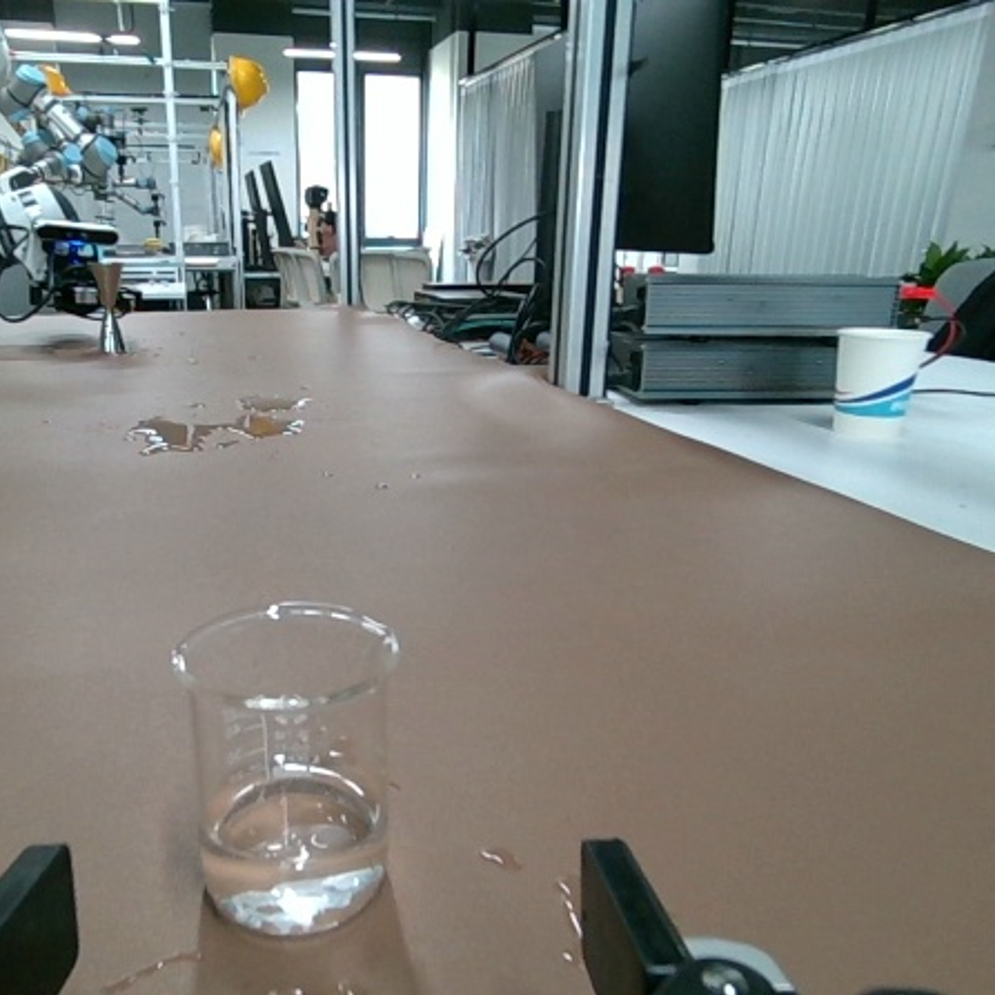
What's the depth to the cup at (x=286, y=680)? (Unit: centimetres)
It's about 24.3 centimetres away.
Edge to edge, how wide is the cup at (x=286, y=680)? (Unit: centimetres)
I'd estimate 4.9 centimetres.
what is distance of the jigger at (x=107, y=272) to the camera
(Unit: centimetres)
110.0 centimetres or so.
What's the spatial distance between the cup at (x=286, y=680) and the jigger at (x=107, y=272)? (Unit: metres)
Around 0.994 metres, point to point.
